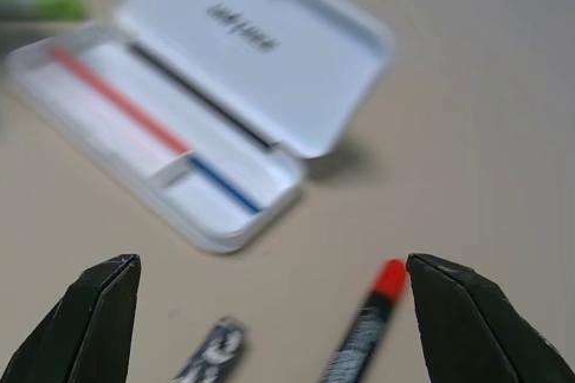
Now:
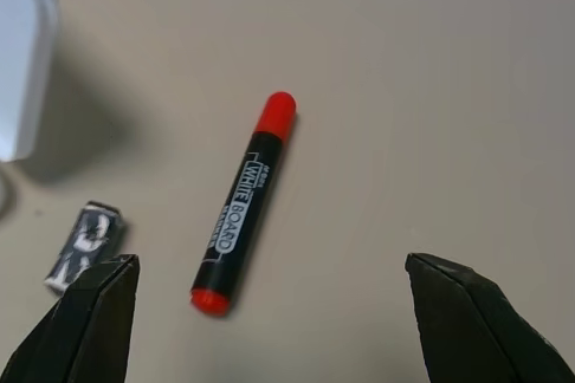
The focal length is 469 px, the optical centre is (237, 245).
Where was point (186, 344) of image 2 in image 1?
out of view
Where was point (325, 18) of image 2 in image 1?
[436, 204]
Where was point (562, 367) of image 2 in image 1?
on the gripper
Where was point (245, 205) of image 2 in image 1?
[357, 355]
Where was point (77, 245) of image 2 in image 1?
[205, 355]
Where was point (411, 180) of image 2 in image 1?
hidden
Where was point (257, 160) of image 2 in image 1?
[371, 316]
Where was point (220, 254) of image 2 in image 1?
out of view
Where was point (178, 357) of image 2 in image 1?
out of view
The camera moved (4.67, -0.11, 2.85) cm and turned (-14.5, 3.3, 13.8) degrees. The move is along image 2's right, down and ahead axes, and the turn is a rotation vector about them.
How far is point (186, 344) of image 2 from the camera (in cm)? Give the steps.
In image 1: out of view, so can't triangulate
Depth ≈ 19.6 cm
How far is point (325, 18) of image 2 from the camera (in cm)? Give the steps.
In image 1: (436, 204)
Lens distortion: small
Corrected for the turn = (436, 204) rotated by (14.5, -3.3, -13.8) degrees = (387, 36)
Parallax in x = 387 - 325 = 62 px
Pixels from centre = 387 - 237 = 150 px
Depth = (focal length · move right - pixels from centre · move ahead) / parallax = (469 · 4.67 - 150 · 2.85) / 62 = (2190.23 - 427.5) / 62 = 1762.73 / 62 = 28.4 cm
